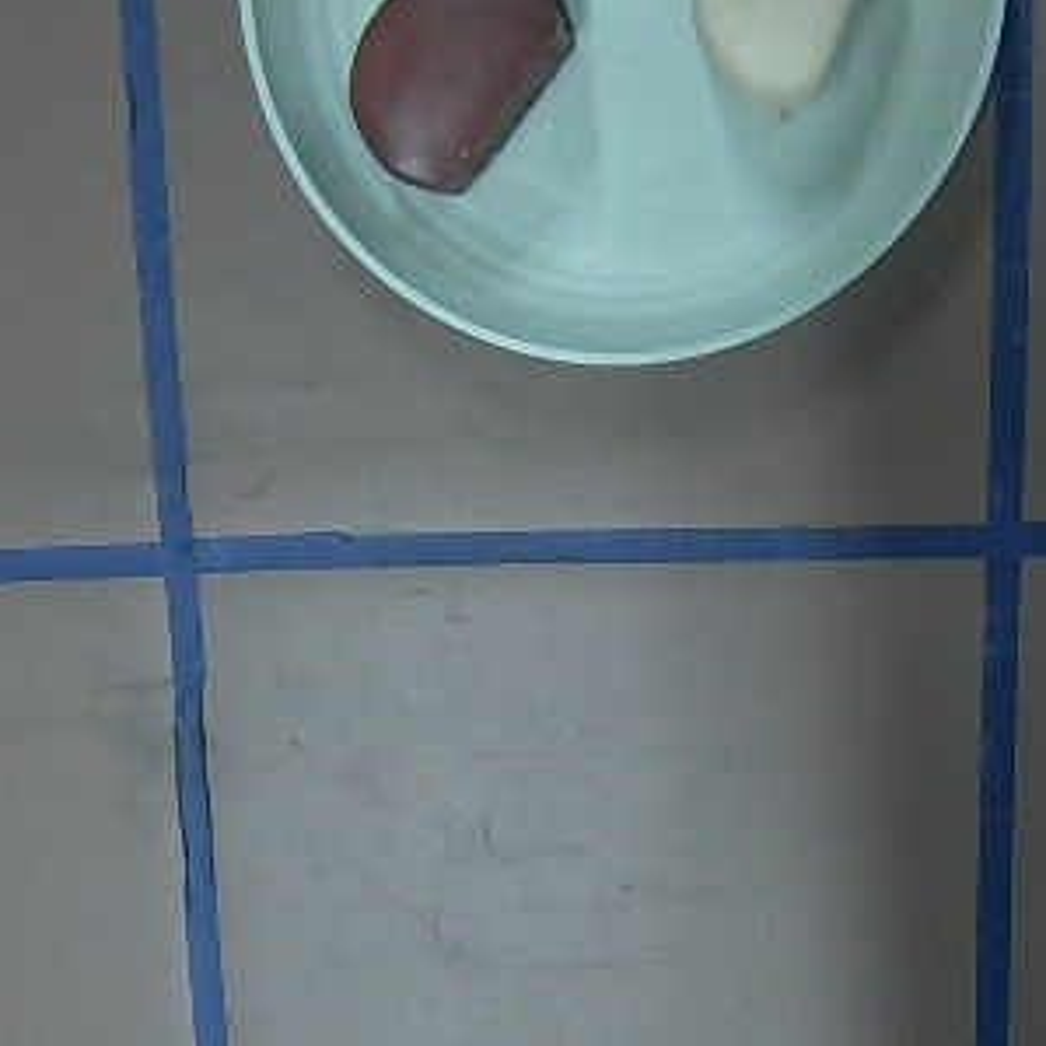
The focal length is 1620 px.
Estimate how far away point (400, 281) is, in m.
0.434
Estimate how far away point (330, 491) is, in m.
0.473
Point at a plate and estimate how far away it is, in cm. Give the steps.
Position in the image: (659, 222)
Endpoints: (257, 92), (984, 92)
Apparent span = 984 - 257 = 727 px
Real span ≈ 19.1 cm
Depth = focal length * real span / apparent span = 1620 * 19.1 / 727 = 42.6 cm
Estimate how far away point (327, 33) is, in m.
0.440
